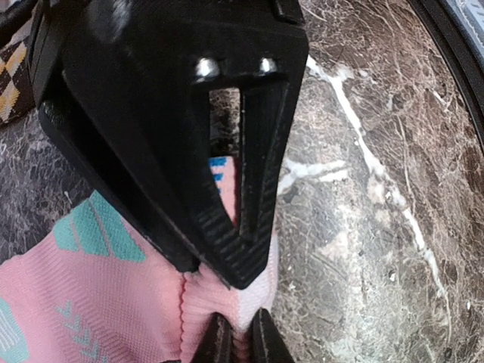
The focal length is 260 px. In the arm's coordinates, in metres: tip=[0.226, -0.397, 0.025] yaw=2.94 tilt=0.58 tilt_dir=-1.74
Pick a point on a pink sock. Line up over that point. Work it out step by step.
Pink sock: at (91, 295)
Where the gripper would land: (241, 320)
Gap right in the picture ≈ -0.072 m
Gap up in the picture ≈ 0.003 m
Picture right, in the arm's axes = (cos(yaw), sin(yaw)) = (cos(2.94), sin(2.94)) = (-0.980, 0.200)
Picture up, in the arm's axes = (-sin(yaw), cos(yaw)) = (-0.200, -0.980)
Move = gap right × picture right + gap up × picture up = -0.072 × (-0.980, 0.200) + 0.003 × (-0.200, -0.980) = (0.070, -0.017) m
Target = tip + move = (0.226, -0.397) + (0.070, -0.017) = (0.296, -0.414) m
Length of the move = √(0.070² + (-0.017)²) = 0.072 m
Lined up already (within 0.02 m)? 0.072 ≥ 0.02, so no
